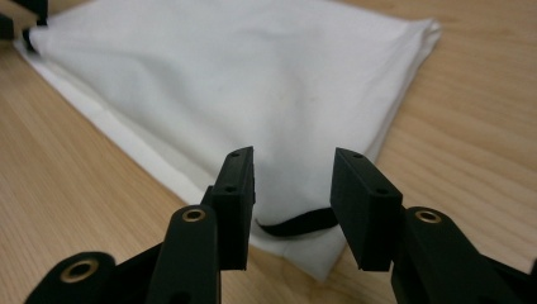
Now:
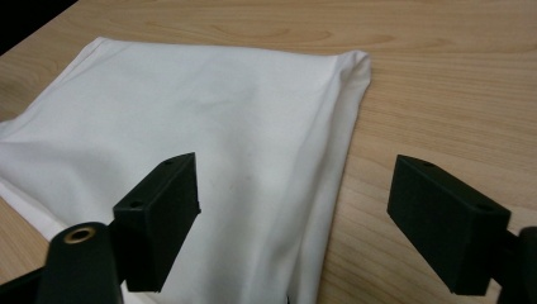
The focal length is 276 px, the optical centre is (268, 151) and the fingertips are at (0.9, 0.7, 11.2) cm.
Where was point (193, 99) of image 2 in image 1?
[258, 27]
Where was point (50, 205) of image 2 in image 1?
[104, 91]
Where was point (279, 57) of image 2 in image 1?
[347, 11]
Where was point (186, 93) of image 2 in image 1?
[253, 20]
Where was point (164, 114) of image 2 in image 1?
[228, 34]
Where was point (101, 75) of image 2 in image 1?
out of view
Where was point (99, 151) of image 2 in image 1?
[157, 56]
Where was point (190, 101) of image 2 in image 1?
[255, 29]
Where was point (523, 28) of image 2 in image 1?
out of view
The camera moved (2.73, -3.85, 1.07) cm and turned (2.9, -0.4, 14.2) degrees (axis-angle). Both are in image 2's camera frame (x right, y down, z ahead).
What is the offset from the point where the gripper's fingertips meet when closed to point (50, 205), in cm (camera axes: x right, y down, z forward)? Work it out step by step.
Same point in image 1: (104, 91)
Lens distortion: small
Corrected for the turn = (104, 91) rotated by (-2.9, 0.4, -14.2) degrees = (100, 147)
Parallax in y = 147 - 205 = -58 px
Pixels from centre = 147 - 151 = -4 px
Depth = (focal length * move down - pixels from centre * move ahead) / parallax = (276 * (-3.85) - (-4) * 1.07) / (-58) = (-1062.6 - (-4.28)) / (-58) = -1058.32 / (-58) = 18.2 cm
Right of the camera = (x - centre x) * depth / focal length = (50 - 268) * 18.2 / 276 = -14.4 cm
Down from the camera = (y - centre y) * depth / focal length = (205 - 151) * 18.2 / 276 = 3.6 cm
From the fingertips = (right, down, depth) - fingertips = (-14.4, 3.6, 18.2) - (0.9, 0.7, 11.2) = (-15.3, 2.9, 7.0) cm
Between the fingers? no
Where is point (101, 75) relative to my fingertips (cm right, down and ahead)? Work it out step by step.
Same point in image 1: out of view, so can't triangulate
Depth by eye ~ 27.0 cm
Right of the camera = (x - centre x) * depth / focal length = (101 - 268) * 27.0 / 276 = -16.3 cm
Down from the camera = (y - centre y) * depth / focal length = (75 - 151) * 27.0 / 276 = -7.4 cm
From the fingertips = (right, down, depth) - fingertips = (-16.3, -7.4, 27.0) - (0.9, 0.7, 11.2) = (-17.2, -8.1, 15.8) cm
Between the fingers? no
